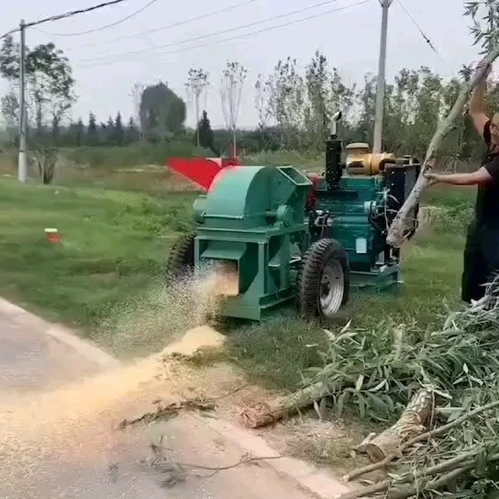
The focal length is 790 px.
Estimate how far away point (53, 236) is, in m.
10.40
